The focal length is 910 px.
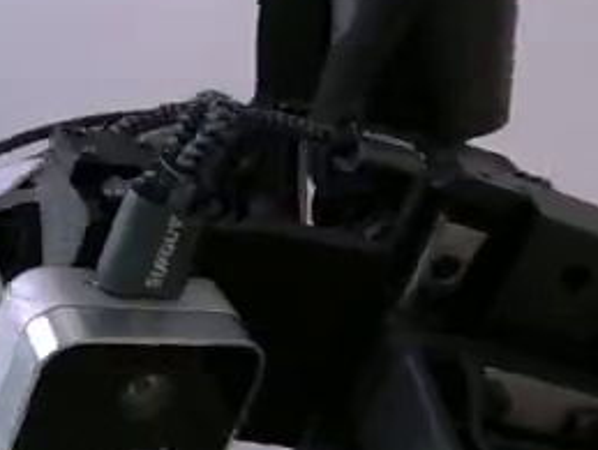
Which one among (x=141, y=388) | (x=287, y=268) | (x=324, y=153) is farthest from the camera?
(x=324, y=153)

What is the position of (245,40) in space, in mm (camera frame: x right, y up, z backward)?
(-46, 168, -831)

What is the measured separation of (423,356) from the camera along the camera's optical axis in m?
0.162

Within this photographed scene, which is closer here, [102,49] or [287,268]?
[287,268]

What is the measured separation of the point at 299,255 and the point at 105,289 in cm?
3.9

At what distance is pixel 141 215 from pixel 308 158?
0.066m

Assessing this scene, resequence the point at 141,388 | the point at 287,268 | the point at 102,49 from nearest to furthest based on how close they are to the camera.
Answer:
the point at 141,388
the point at 287,268
the point at 102,49

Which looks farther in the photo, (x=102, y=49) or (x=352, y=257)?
(x=102, y=49)

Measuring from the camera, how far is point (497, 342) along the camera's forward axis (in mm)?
176

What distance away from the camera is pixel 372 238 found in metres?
0.195

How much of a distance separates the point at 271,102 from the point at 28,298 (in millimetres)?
104

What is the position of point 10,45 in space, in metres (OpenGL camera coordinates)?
(-0.243, 0.155, -0.815)

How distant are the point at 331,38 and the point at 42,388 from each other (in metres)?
0.125

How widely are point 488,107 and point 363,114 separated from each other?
0.111 ft

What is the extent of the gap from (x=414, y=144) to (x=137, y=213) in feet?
0.285

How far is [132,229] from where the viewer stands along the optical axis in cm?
15.9

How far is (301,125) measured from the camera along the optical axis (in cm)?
21.1

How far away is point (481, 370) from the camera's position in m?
0.163

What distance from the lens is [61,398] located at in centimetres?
15.4

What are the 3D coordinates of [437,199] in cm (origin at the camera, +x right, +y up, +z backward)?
(2.7, 0.5, -17.3)

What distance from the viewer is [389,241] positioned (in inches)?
7.43

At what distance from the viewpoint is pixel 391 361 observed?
0.164m
